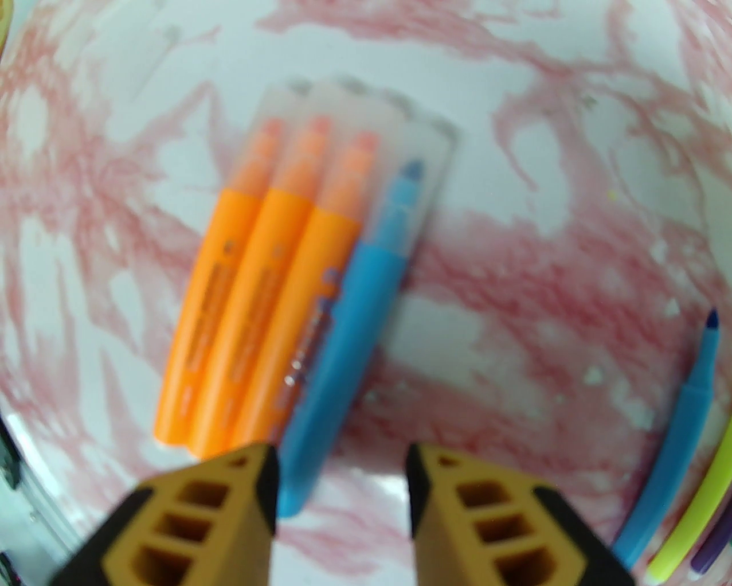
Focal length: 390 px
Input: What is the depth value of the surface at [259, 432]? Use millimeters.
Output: Around 107 mm.
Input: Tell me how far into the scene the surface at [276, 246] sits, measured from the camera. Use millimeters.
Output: Around 104 mm.
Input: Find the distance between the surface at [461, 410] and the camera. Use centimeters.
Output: Around 10.8 cm.
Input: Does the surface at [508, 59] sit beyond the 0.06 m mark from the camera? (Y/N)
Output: Y.
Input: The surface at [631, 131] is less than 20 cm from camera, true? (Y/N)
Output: Y.
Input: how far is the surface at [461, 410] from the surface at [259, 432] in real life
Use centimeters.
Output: Around 6.1 cm.
